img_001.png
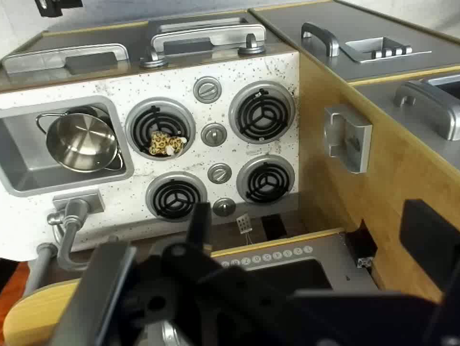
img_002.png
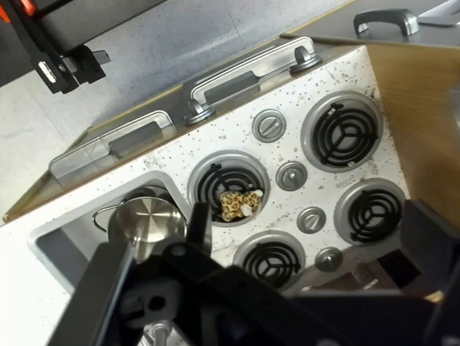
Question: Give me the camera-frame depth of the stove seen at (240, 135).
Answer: 21.5 inches

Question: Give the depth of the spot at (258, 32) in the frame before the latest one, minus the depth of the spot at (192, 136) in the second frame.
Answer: 3.4 inches

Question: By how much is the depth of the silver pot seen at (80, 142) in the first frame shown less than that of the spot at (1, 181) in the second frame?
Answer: 15.5 inches

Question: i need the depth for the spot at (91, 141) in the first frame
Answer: 27.6 inches

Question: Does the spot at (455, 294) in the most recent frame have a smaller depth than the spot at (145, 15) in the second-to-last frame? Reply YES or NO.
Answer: YES

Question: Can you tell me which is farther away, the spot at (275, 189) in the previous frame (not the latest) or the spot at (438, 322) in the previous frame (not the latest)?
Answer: The spot at (275, 189) in the previous frame (not the latest)

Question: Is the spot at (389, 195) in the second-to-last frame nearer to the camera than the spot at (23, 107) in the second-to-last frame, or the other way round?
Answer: The spot at (389, 195) in the second-to-last frame

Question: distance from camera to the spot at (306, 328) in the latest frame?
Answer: 3.0 inches

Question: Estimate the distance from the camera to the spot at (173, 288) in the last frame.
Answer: 3.8 inches

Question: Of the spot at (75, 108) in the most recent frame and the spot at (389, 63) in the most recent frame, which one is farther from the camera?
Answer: The spot at (75, 108) in the most recent frame

